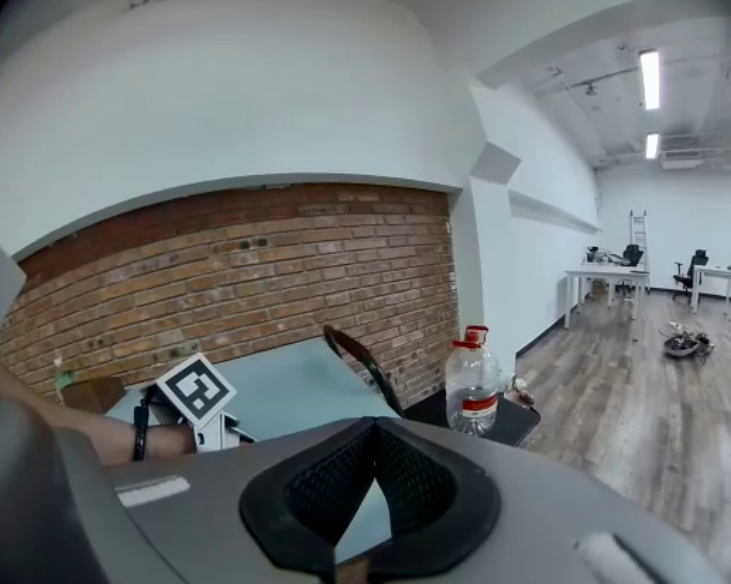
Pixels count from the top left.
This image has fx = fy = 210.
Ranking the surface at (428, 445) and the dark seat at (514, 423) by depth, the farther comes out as the dark seat at (514, 423).
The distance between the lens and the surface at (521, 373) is 147.1 cm.
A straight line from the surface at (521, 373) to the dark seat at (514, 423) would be 89.5 cm long.
